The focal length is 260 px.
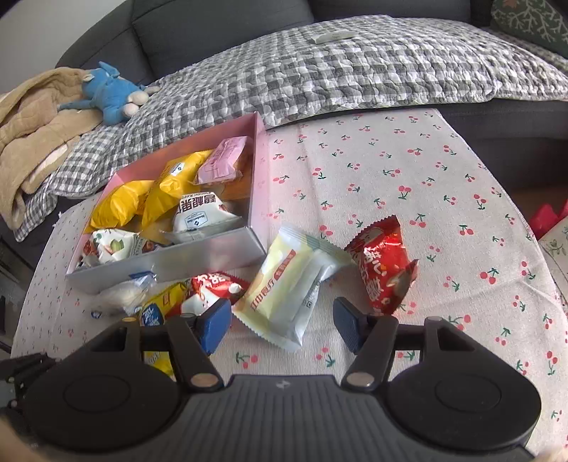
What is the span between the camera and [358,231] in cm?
21.9

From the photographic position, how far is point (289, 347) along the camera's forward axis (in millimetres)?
171

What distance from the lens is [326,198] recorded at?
0.818 feet

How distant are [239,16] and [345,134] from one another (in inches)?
25.43

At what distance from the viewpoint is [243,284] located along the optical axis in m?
0.211

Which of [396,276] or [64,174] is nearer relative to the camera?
[396,276]

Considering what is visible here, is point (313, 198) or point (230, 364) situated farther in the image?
point (313, 198)

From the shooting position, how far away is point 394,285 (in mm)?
150

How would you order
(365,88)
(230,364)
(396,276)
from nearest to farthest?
(396,276) → (230,364) → (365,88)

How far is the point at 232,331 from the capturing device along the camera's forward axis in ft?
0.642

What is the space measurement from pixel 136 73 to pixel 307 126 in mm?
794

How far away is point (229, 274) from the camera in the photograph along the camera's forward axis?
0.227 m

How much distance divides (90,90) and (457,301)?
1028 millimetres

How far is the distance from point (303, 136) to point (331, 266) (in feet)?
0.680

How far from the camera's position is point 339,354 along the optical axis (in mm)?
164

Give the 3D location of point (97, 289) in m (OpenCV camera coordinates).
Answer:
(-0.226, 0.059, 0.264)

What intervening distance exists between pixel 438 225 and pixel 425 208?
0.072 feet

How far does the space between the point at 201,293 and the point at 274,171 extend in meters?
0.173

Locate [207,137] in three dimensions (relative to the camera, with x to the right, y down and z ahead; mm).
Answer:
(-100, -141, 330)

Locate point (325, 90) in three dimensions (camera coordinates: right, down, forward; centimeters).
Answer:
(5.9, -20.6, 31.4)

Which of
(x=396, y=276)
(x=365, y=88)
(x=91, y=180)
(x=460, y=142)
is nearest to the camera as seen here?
(x=396, y=276)

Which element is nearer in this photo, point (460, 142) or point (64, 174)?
point (460, 142)

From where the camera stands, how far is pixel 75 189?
0.456 meters
